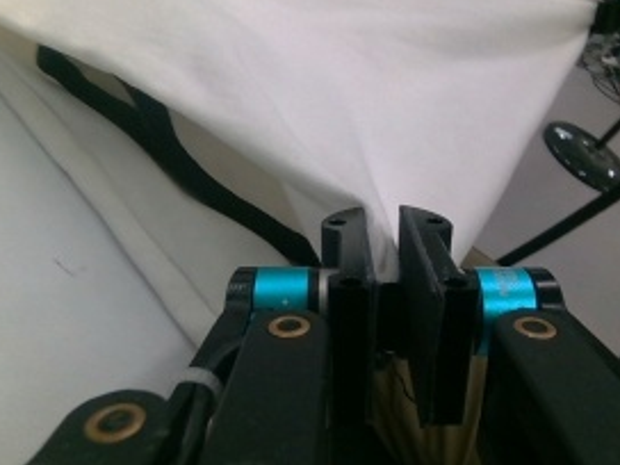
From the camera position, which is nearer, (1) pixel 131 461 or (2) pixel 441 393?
(1) pixel 131 461

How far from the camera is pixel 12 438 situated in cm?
11.6

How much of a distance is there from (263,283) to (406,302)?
0.031 m

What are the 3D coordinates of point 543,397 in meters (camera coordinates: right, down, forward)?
(0.028, 0.020, 0.057)

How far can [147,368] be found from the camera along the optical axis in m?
0.139

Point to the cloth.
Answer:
(368, 85)

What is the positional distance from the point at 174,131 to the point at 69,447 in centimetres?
14.3

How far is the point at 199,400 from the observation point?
6.5cm

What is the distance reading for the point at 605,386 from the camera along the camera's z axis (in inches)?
2.31

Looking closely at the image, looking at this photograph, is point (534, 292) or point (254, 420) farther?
point (534, 292)

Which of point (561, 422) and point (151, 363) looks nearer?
point (561, 422)

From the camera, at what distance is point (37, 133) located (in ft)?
0.558

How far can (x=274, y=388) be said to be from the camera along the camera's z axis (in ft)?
0.201

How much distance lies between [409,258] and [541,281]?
0.025 metres

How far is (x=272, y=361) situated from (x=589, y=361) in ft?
0.140

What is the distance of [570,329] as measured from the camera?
0.233 feet

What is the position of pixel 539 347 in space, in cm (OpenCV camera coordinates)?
(3.2, 1.6, 6.7)

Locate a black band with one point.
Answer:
(140, 133)

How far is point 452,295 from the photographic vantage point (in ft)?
0.266
